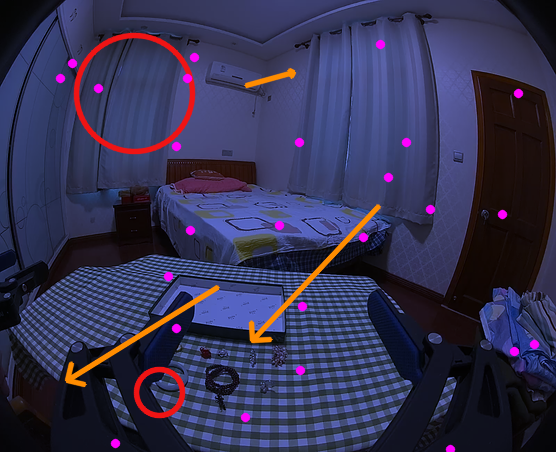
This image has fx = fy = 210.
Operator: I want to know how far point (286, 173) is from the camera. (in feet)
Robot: approximately 9 feet
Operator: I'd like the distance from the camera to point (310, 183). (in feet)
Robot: approximately 7 feet
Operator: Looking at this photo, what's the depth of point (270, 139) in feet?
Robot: approximately 9 feet
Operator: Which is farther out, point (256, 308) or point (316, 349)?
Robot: point (256, 308)
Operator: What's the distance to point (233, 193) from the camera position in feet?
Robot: approximately 8 feet
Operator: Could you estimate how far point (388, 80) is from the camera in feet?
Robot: approximately 4 feet
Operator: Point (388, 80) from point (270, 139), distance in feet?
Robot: approximately 6 feet
